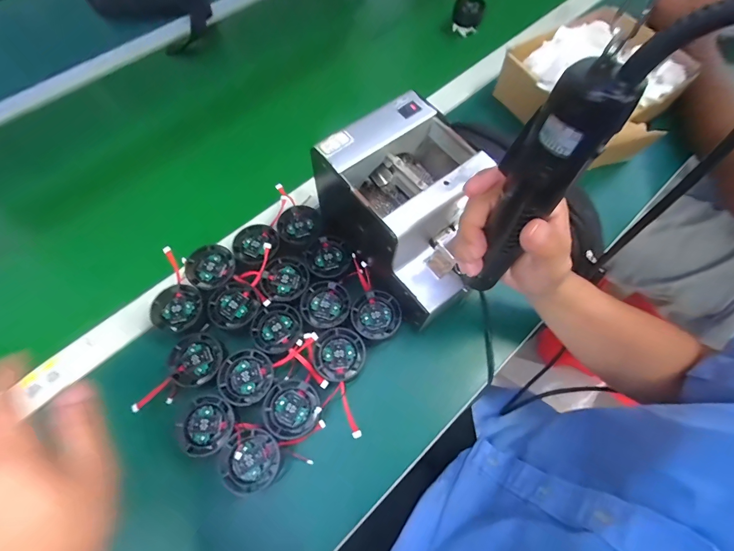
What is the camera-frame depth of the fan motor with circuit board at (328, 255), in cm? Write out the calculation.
Edge pixels: (305, 258), (352, 257)
True span across the view ≈ 5.4 cm
Span in the image = √((352 - 305)² + (258 - 257)²) = 47 px
Focal length ≈ 350 px
Depth = focal length · true span / span in the image = 350 · 5.4 / 47 = 40.2 cm
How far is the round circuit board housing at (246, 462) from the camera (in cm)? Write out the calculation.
Edge pixels: (250, 428), (250, 494)
True span across the view ≈ 5.9 cm
Span in the image = 494 - 428 = 66 px
Depth = focal length · true span / span in the image = 350 · 5.9 / 66 = 31.3 cm
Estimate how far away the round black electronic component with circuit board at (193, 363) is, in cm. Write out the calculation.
Edge pixels: (168, 358), (225, 358)
True span across the view ≈ 5.8 cm
Span in the image = 225 - 168 = 57 px
Depth = focal length · true span / span in the image = 350 · 5.8 / 57 = 35.6 cm
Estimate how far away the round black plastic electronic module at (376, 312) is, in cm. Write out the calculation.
Edge pixels: (349, 317), (402, 317)
True span across the view ≈ 5.7 cm
Span in the image = 402 - 349 = 53 px
Depth = focal length · true span / span in the image = 350 · 5.7 / 53 = 37.6 cm
